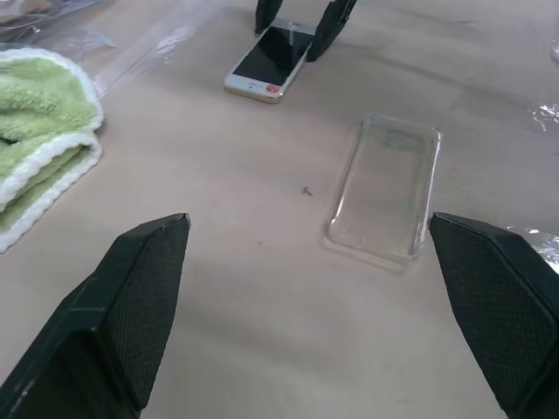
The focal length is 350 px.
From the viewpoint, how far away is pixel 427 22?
1.148 ft

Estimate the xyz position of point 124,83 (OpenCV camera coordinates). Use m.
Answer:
(-0.134, -0.110, 0.296)

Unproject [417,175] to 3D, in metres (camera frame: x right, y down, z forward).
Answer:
(0.095, -0.025, 0.238)

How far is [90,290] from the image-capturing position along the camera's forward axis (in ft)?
0.20

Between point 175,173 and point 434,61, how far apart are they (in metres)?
0.25

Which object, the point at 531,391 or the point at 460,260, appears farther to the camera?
the point at 460,260

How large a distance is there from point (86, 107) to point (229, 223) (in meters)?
0.13

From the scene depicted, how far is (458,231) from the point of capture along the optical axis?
0.09m

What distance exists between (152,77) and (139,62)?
24mm

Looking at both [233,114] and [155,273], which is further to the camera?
[233,114]

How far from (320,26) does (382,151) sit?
13.5cm

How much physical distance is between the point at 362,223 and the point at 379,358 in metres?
0.08

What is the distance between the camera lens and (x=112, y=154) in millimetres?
250

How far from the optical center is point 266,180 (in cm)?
23.8

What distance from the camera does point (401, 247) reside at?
20.7 cm

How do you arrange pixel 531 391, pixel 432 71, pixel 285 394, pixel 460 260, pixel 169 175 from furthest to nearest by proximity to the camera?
1. pixel 432 71
2. pixel 169 175
3. pixel 285 394
4. pixel 460 260
5. pixel 531 391

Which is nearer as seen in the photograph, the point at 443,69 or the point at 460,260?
the point at 460,260

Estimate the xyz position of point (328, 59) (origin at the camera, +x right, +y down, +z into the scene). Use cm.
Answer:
(4.5, -13.9, 31.5)

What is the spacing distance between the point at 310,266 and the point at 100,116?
18.2cm

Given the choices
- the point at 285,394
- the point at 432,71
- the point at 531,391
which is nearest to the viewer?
the point at 531,391

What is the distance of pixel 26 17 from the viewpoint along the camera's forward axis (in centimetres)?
29.5

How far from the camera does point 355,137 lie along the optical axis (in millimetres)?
260

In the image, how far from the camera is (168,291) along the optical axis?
3.29 inches
